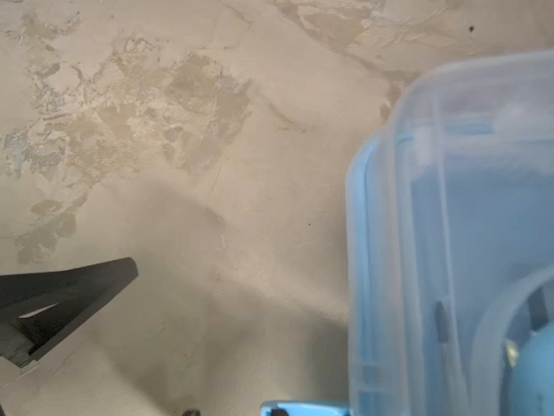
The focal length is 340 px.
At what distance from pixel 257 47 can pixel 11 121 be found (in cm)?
22.5

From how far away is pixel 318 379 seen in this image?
0.653ft

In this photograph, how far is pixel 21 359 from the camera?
0.512 ft

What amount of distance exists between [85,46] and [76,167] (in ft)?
0.352

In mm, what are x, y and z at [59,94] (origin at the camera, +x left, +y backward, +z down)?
(191, -286, -92)

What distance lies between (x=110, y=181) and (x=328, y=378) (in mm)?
203

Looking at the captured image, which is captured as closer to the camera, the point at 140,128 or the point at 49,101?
the point at 140,128

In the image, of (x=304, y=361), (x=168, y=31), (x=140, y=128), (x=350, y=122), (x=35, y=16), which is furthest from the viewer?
(x=35, y=16)

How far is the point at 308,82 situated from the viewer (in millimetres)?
253

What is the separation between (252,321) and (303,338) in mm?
33

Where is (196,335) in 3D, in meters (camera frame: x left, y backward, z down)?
(0.054, -0.215, 0.079)

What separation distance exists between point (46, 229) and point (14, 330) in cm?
13.4

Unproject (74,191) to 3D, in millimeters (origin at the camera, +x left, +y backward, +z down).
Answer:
(162, -258, -12)

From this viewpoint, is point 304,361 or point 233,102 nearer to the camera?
point 304,361

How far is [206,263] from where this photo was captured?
0.746 ft

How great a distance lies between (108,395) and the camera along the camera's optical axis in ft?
0.693

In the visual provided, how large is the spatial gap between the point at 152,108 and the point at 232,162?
0.082m

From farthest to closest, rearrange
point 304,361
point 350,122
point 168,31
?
point 168,31 → point 350,122 → point 304,361

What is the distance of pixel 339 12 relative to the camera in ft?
0.868

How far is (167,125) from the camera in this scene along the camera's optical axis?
0.857ft

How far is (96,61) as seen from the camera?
28.9 cm

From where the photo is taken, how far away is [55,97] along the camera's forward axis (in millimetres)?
286
